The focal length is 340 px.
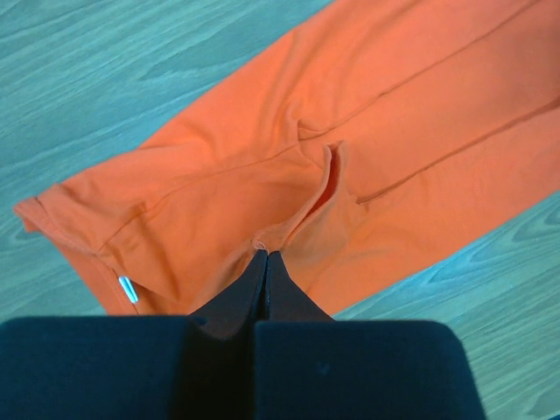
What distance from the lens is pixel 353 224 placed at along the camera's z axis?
0.308 m

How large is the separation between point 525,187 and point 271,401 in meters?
0.376

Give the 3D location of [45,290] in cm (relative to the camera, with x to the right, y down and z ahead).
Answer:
(-21.9, 7.0, 31.3)

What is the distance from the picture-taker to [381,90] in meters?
0.307

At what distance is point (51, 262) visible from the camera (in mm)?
311

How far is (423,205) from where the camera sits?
31.9 centimetres

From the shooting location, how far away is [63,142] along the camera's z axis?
304mm

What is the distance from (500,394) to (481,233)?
6.51 inches

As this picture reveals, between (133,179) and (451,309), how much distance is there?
320mm

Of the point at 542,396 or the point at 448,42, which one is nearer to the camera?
the point at 448,42

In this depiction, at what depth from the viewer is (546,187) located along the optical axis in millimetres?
323

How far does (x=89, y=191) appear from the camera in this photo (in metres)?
0.288

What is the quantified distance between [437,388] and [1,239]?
15.25 inches

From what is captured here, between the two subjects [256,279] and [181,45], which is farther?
[181,45]

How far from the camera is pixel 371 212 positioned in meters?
0.316

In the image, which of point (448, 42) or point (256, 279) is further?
point (448, 42)

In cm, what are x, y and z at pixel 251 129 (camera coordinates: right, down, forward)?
(-2.7, -7.6, 30.2)

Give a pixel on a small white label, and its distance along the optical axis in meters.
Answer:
(129, 289), 0.300 meters
